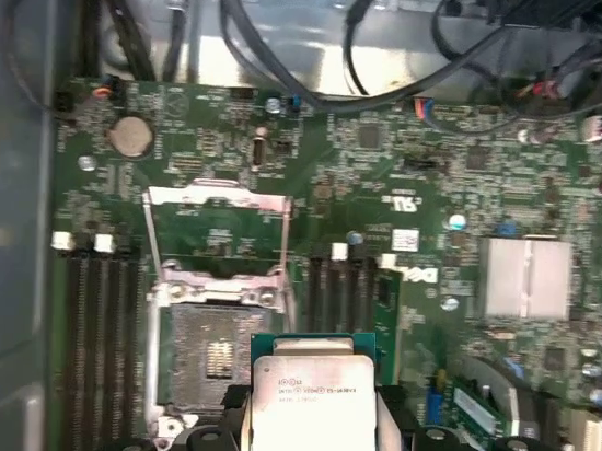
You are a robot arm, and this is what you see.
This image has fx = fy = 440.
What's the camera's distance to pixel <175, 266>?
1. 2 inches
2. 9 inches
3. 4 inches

2.

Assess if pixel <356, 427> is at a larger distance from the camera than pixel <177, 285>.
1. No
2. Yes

1.

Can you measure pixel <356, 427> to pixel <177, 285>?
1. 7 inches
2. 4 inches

2.

